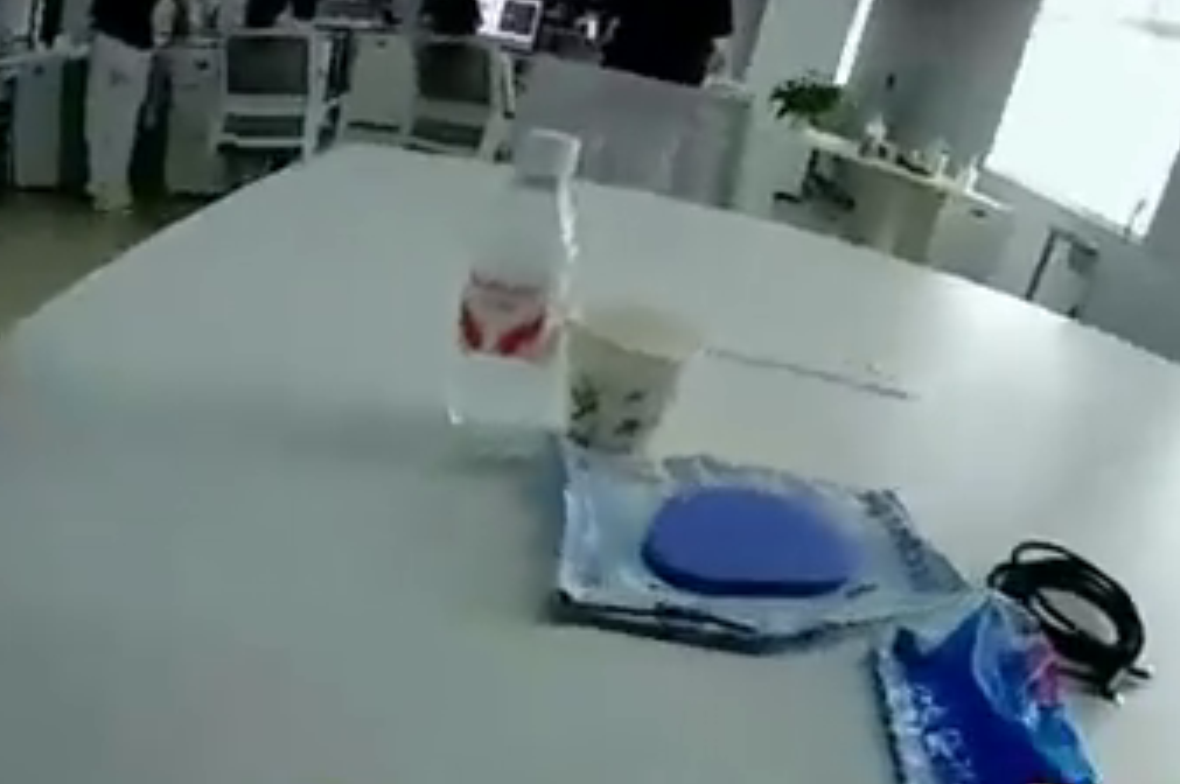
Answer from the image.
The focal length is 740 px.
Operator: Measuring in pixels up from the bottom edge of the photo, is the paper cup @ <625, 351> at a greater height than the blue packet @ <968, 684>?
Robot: yes
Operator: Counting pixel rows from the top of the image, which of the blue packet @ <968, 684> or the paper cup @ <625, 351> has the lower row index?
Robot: the paper cup
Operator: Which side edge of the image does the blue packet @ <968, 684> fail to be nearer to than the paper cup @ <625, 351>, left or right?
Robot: left
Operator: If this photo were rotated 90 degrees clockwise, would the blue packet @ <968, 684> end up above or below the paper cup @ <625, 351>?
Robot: below
